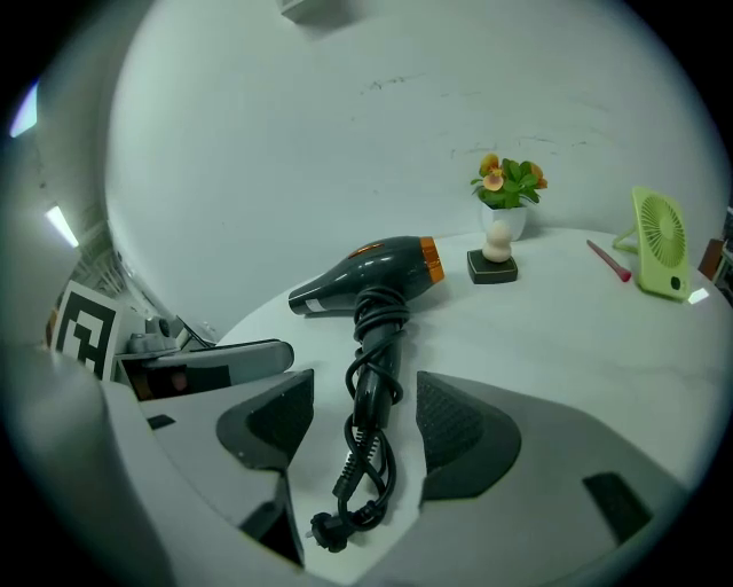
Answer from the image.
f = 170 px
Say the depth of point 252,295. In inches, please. 24.5 inches or so.
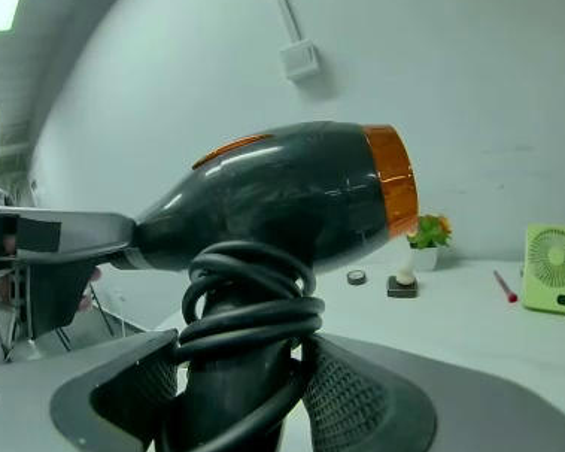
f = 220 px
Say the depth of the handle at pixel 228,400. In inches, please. 3.1 inches or so.
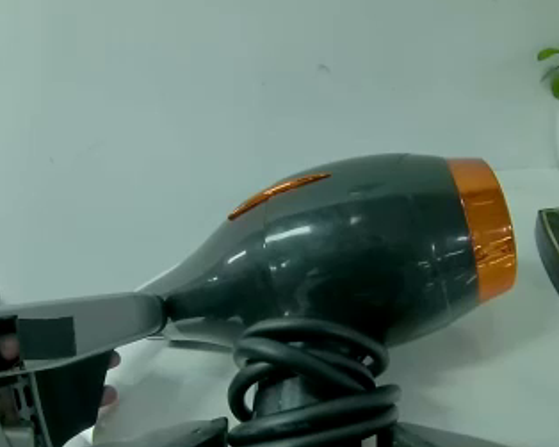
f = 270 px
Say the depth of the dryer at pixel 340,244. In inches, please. 4.0 inches or so.
